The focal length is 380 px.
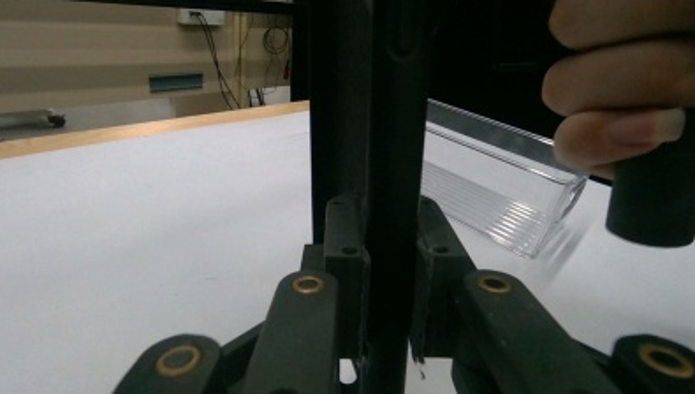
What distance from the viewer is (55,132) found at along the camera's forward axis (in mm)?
1807

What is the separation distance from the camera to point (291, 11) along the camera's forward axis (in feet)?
4.394

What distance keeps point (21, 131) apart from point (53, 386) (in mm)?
2068

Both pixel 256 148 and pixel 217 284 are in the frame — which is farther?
pixel 256 148

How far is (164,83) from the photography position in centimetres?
144.2

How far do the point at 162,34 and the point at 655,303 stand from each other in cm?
155.1

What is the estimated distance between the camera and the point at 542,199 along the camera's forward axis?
0.307 meters

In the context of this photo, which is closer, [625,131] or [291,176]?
[625,131]

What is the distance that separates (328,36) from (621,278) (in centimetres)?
32.6

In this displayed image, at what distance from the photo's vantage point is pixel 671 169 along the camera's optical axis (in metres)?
0.122

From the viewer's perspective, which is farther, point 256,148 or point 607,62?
point 256,148

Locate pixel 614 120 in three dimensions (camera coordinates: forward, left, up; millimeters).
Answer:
(123, -86, 25)

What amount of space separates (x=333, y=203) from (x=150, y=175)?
0.305m

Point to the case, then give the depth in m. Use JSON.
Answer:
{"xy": [486, 199], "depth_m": 0.339}

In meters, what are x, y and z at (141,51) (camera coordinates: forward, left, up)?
(1.338, 0.729, 0.514)

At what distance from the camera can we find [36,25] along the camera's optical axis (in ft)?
3.618

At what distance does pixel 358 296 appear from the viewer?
7.7 cm

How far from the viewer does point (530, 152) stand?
372 mm
